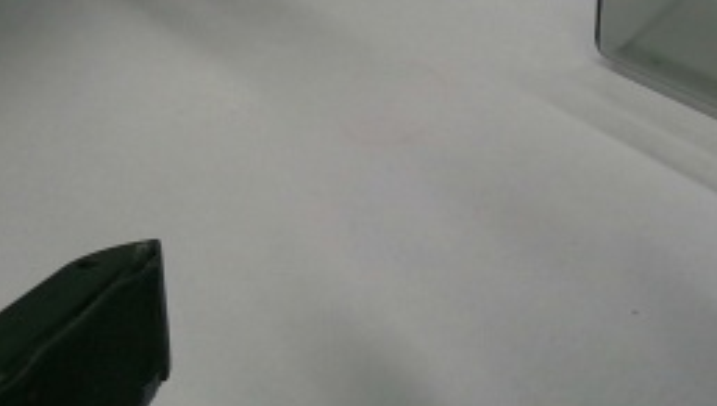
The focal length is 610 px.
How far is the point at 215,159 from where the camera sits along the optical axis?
0.692 ft

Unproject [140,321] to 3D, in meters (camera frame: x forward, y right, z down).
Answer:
(0.079, -0.028, 0.015)

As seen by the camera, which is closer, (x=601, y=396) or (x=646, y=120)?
(x=601, y=396)

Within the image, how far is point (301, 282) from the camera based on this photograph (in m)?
0.17

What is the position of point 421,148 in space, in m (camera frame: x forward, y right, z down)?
(0.189, 0.020, -0.017)

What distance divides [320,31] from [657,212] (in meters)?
0.14

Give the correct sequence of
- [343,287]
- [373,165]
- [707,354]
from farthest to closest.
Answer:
[373,165] > [343,287] > [707,354]

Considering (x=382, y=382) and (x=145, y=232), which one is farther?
(x=145, y=232)

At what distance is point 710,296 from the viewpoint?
0.458 ft

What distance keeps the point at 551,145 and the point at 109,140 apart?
160 millimetres

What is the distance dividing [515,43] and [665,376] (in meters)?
0.12

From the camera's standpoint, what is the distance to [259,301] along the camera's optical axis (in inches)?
6.84

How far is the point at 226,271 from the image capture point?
183mm

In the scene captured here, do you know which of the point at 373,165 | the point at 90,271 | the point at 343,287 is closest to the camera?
the point at 90,271

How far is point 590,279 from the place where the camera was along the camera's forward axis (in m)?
0.15

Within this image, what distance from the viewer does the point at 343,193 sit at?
0.19 metres

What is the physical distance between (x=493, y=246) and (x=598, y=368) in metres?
0.04

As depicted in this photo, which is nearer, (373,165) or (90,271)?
(90,271)

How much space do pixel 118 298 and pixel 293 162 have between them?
0.419 feet

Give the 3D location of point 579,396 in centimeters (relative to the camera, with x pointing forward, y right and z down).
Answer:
(13.6, 5.1, 4.5)

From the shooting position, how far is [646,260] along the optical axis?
14.9 centimetres

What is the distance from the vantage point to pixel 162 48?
0.26m
